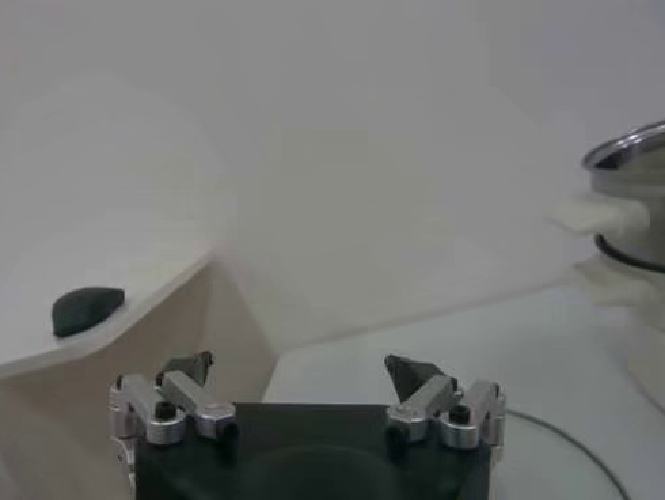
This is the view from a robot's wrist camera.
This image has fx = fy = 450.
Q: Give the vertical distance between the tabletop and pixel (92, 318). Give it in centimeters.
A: Measured up from the tabletop, pixel (92, 318) is at 21.7 cm.
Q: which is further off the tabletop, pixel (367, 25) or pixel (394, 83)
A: The one that's higher is pixel (367, 25).
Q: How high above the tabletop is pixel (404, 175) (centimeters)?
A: Pixel (404, 175) is 22.6 cm above the tabletop.
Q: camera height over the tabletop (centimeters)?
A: The lens's height over the tabletop is 31.3 cm.
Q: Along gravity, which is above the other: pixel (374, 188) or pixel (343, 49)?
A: Of pixel (374, 188) and pixel (343, 49), pixel (343, 49) is higher.
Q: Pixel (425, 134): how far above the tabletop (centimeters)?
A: Pixel (425, 134) is 27.4 cm above the tabletop.
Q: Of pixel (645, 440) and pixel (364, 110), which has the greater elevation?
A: Of pixel (645, 440) and pixel (364, 110), pixel (364, 110) is higher.
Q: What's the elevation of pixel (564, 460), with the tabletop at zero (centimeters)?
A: Relative to the tabletop, the height of pixel (564, 460) is 0.0 cm.
